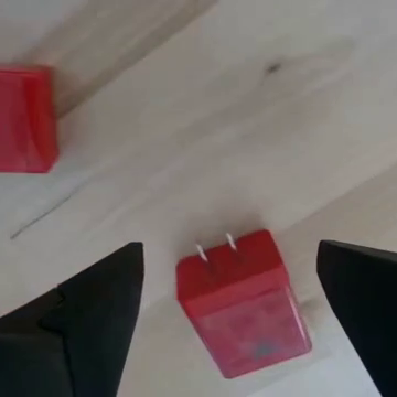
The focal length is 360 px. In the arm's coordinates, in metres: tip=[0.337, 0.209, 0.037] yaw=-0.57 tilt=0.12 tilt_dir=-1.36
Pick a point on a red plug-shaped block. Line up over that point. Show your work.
Red plug-shaped block: pixel (243, 304)
Where the gripper would land: (218, 193)
Gap right in the picture ≈ 0.007 m
Gap up in the picture ≈ -0.037 m
Picture right, in the arm's axes = (cos(yaw), sin(yaw)) = (cos(-0.57), sin(-0.57)) = (0.842, -0.540)
Picture up, in the arm's axes = (-sin(yaw), cos(yaw)) = (0.540, 0.842)
Move = gap right · picture right + gap up · picture up = 0.007 · (0.842, -0.540) + (-0.037) · (0.540, 0.842) = (-0.014, -0.035) m
New position = tip + move = (0.337, 0.209) + (-0.014, -0.035) = (0.323, 0.174) m
Length of the move = √((-0.014)² + (-0.035)²) = 0.038 m
Lined up already (within 0.02 m)? 0.038 ≥ 0.02, so no
